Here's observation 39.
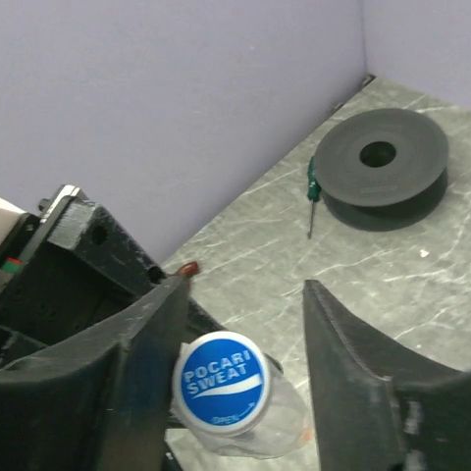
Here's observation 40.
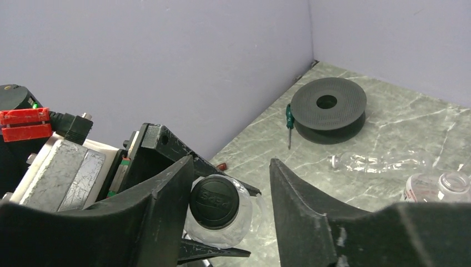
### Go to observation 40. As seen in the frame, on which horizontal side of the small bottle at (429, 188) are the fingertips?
left

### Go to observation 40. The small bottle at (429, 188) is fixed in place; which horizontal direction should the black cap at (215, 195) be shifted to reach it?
right

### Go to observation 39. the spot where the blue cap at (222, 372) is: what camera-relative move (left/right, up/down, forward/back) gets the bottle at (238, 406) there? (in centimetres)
left: 0.5 / up: 0.9 / forward: 0.3

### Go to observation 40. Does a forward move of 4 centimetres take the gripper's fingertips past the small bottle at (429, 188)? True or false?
false

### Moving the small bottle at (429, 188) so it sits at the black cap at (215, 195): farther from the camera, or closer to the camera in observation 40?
closer

